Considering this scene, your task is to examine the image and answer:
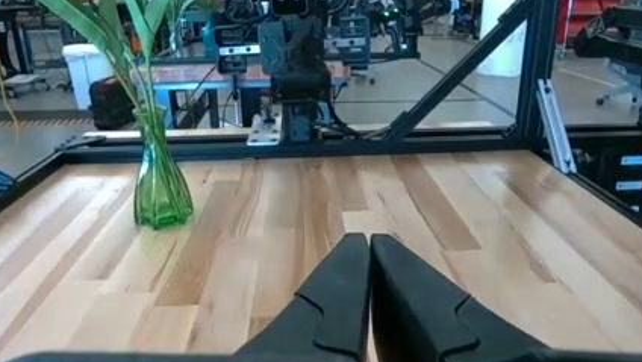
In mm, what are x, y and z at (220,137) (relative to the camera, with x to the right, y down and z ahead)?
(-164, -72, 801)

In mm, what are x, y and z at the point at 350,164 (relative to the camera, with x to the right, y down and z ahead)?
(43, -25, 721)

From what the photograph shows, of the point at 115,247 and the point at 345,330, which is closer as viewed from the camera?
the point at 345,330

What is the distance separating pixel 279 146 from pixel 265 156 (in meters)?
0.027

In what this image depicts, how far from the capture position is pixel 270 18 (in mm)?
585

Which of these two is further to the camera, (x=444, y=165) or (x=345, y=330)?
(x=444, y=165)

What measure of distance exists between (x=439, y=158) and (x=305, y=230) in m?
0.300

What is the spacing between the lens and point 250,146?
752 mm

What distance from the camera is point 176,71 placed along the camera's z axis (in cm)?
190.6

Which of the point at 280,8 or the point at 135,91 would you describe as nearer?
the point at 135,91

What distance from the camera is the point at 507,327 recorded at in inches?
2.60

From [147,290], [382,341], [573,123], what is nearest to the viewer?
[382,341]

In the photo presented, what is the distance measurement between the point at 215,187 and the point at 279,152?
13.6cm

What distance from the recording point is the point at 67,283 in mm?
441

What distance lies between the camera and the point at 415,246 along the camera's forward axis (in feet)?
1.612

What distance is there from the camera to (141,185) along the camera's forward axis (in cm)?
54.2

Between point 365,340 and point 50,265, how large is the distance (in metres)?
0.491

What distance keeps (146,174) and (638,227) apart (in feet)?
1.744

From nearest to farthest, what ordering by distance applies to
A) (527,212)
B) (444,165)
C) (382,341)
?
1. (382,341)
2. (527,212)
3. (444,165)

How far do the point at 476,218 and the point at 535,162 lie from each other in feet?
0.726

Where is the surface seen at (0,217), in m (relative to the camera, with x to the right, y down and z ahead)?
(-0.377, 0.043, 0.578)

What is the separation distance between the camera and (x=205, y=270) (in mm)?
458

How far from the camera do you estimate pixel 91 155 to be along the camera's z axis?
2.470 feet
